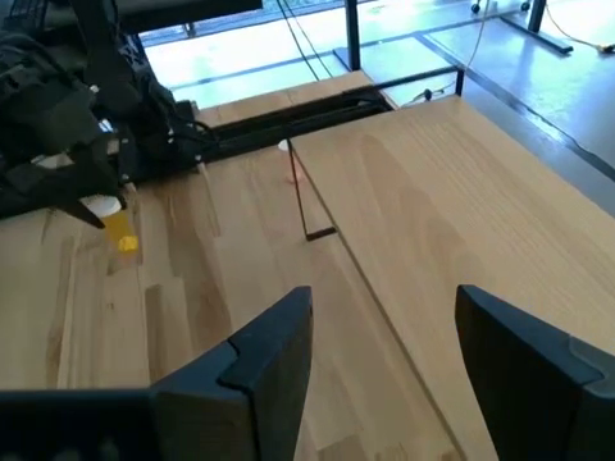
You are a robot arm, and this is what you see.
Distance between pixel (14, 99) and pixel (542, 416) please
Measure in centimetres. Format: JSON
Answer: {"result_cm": 40.4}
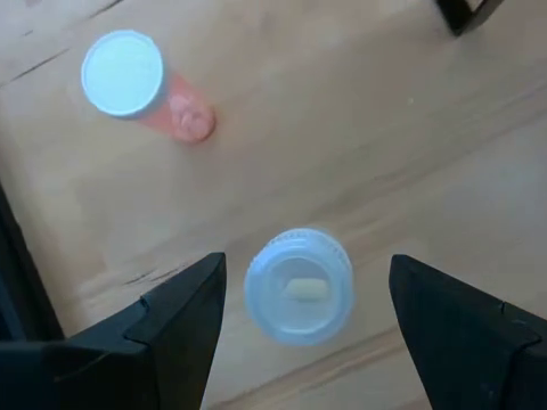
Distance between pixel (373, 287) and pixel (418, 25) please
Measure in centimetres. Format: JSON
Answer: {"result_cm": 12.2}
